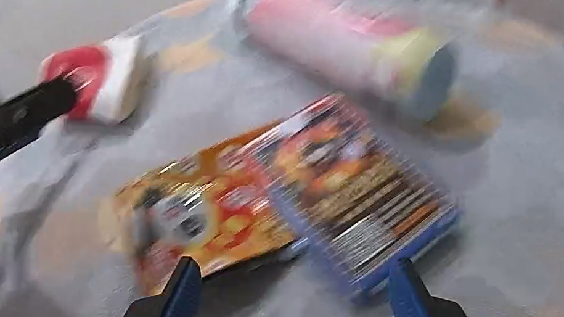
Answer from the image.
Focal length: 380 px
For my lab report, what is the width of the box at column 360, row 192? (Unit: centimetres) Roughly is fine. Leave out the unit. Answer: 6
Camera distance of the snack bag at column 206, row 218? (Unit: centimetres) Roughly is fine. Leave out the unit. Answer: 17
